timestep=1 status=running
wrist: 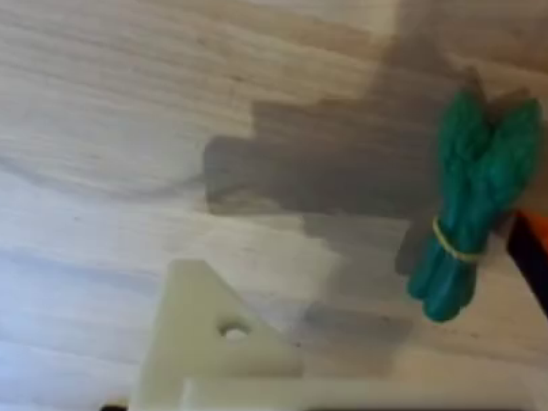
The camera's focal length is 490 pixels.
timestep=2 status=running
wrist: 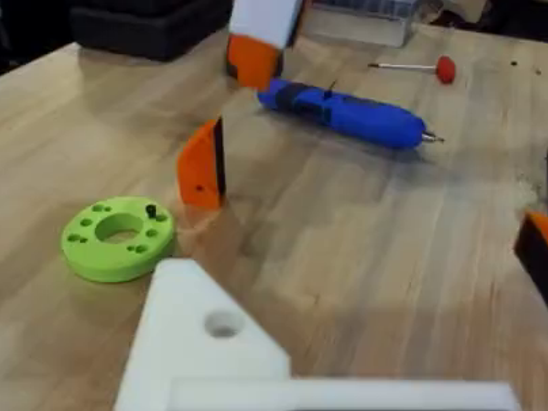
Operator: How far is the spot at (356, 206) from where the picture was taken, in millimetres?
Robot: 468
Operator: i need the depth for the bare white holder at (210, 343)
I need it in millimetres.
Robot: 115
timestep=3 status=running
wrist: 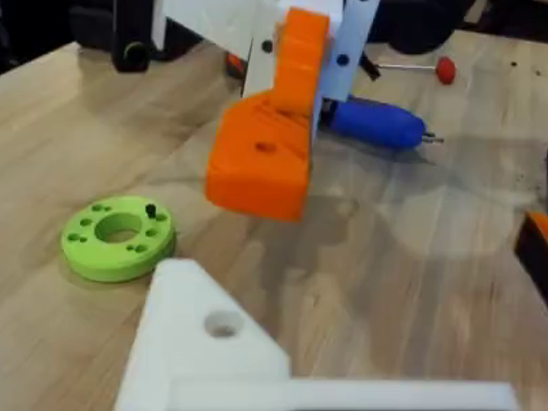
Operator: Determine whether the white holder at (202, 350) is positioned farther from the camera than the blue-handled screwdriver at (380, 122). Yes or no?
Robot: No
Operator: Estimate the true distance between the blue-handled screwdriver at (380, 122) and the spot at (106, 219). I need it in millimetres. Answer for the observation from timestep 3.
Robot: 296
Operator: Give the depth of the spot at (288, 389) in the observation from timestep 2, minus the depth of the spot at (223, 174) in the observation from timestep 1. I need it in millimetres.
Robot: -94
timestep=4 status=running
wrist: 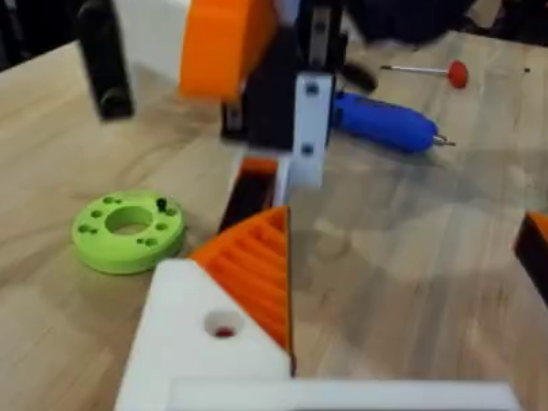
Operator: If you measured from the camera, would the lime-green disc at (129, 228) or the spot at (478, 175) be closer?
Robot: lime-green disc at (129, 228)
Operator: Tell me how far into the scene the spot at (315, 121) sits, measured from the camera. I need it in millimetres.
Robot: 257
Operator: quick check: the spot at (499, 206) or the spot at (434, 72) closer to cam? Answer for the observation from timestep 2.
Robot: spot at (499, 206)
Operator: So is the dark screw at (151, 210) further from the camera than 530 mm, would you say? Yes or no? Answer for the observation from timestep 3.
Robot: No
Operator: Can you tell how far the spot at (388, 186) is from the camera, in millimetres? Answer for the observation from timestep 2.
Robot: 495
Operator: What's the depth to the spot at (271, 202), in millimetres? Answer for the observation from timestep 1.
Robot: 204
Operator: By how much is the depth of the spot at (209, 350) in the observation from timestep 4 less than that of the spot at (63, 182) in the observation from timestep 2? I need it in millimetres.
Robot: 364
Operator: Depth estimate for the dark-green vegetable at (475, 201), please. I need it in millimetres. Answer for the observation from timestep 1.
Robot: 181
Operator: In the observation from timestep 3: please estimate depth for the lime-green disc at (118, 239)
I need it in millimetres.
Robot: 421
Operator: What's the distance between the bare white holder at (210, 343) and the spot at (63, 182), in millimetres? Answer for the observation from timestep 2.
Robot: 423
